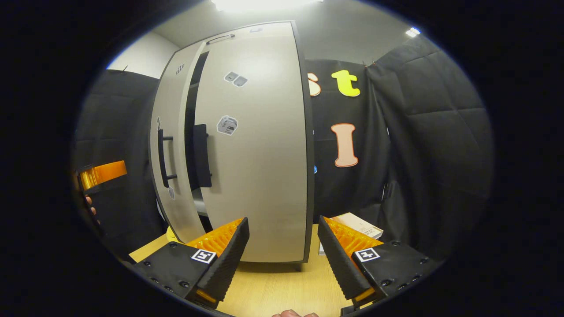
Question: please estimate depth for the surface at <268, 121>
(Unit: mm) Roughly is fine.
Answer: approx. 250 millimeters

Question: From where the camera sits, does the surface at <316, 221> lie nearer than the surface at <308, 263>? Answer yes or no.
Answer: no

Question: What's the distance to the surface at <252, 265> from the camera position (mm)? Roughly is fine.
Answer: approx. 396 millimeters

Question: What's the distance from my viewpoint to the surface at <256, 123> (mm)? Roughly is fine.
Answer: approx. 246 millimeters

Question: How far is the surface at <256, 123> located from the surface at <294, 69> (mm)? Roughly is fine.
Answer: approx. 168 millimeters

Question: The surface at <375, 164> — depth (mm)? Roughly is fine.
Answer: approx. 771 millimeters

